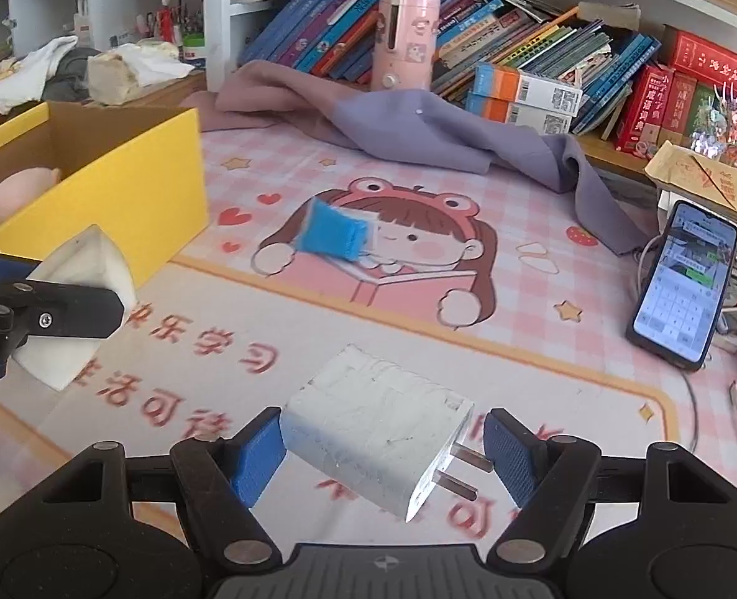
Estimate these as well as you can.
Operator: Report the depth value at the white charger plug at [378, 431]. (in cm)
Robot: Roughly 12.3 cm
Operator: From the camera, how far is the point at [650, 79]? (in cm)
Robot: Roughly 50.3 cm
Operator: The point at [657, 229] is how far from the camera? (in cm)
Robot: Roughly 49.1 cm
